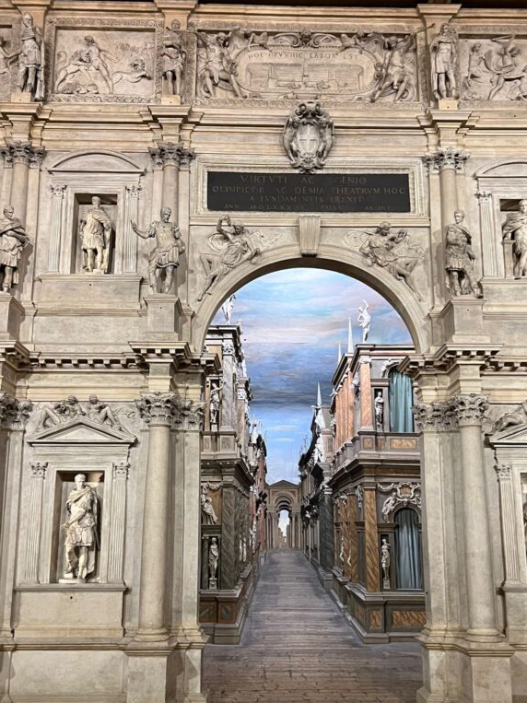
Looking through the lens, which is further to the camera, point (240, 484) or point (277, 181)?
point (240, 484)

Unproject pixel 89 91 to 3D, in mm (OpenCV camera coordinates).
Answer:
(-3039, -4531, 12447)

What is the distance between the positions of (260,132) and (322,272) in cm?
1553

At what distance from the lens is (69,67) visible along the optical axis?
12.6 meters

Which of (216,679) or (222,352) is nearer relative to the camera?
(216,679)

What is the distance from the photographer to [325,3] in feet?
42.4

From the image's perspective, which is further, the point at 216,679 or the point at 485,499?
the point at 216,679

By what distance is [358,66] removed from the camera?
12.8 m

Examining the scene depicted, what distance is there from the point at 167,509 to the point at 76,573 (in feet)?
5.89

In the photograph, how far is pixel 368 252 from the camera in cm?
1183

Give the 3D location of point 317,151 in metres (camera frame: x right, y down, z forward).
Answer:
(0.92, -3.40, 12.09)

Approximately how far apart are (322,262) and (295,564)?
1493 inches

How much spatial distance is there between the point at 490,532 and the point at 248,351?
27401 millimetres

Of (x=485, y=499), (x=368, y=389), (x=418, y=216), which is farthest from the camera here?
(x=368, y=389)

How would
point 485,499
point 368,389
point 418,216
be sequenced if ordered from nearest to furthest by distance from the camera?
point 485,499 < point 418,216 < point 368,389

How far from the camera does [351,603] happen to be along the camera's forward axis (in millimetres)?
21575

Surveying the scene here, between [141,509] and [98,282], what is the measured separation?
3.80 metres

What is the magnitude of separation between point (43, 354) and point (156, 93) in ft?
16.4

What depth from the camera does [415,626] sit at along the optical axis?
18.7m

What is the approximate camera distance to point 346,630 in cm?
1957

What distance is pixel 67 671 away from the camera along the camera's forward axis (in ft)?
32.5

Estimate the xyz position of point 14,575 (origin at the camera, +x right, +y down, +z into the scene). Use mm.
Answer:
(-3800, 3413, 10386)

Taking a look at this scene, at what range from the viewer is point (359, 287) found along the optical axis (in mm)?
29142
